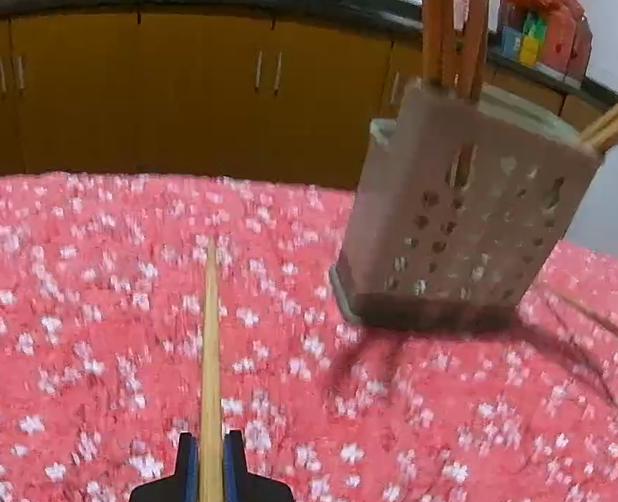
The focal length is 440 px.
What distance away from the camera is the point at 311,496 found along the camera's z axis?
0.165m

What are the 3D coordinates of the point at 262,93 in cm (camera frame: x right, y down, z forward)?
(-12.2, -48.7, 129.8)

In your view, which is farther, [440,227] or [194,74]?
[194,74]

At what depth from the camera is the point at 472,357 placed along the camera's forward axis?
0.866ft

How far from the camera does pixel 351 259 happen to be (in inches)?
10.42

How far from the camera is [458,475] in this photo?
0.620 feet

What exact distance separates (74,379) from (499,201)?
235 millimetres

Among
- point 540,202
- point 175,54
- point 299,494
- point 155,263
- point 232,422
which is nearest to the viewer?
point 299,494

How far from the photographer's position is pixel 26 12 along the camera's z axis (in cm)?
94.2

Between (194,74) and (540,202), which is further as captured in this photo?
(194,74)

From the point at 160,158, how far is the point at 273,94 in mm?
407

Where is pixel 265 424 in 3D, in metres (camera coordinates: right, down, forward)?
(-0.018, 0.078, 0.189)

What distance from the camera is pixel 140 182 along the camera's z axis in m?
0.344

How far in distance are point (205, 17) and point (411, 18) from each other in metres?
1.068

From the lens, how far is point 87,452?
152mm

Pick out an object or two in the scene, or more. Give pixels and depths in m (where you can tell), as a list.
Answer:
- perforated grey utensil holder [455, 213]: 0.224 m
- wooden chopstick [210, 372]

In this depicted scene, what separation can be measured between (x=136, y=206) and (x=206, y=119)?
1067 millimetres

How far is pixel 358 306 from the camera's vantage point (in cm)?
25.9
